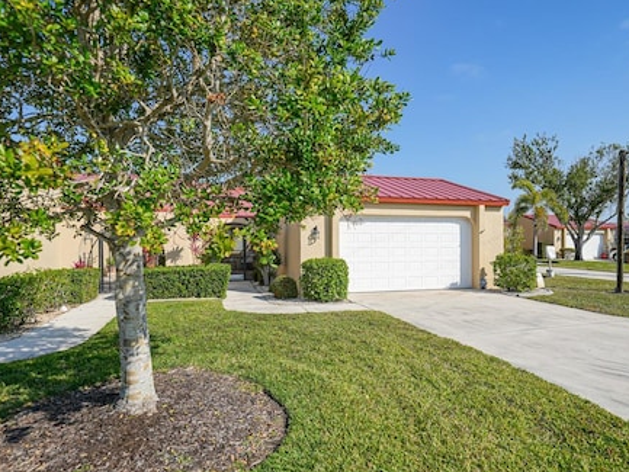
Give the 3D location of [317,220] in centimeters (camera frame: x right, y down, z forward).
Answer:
(9, -48, 1233)

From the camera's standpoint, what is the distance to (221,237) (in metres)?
2.76

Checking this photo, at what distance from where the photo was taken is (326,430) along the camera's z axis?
3.70 m

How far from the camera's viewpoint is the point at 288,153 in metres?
3.33

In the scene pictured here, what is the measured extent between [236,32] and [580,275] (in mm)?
21920

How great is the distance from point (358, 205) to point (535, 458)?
2.63 meters

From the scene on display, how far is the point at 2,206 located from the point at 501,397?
4989 millimetres

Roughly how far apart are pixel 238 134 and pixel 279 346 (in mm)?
4074

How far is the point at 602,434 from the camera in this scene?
11.9 feet

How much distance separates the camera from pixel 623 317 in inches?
356

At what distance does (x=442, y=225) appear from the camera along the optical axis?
13.7 m

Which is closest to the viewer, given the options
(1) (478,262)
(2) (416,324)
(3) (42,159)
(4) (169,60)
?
(3) (42,159)

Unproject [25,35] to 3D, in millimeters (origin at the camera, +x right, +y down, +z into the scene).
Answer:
(-1621, -1122, 2330)

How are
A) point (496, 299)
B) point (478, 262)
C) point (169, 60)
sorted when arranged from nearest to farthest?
point (169, 60)
point (496, 299)
point (478, 262)

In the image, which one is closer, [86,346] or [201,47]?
[201,47]

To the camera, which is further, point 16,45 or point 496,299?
point 496,299

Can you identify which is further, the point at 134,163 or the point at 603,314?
the point at 603,314

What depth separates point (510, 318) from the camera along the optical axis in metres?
8.91

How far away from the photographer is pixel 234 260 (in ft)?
67.4

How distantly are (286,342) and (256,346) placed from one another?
57 cm

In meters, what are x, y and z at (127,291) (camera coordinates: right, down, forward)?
(-1.81, 0.54, 3.93)

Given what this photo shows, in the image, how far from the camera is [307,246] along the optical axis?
40.1ft

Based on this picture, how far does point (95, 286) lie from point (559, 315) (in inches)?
501
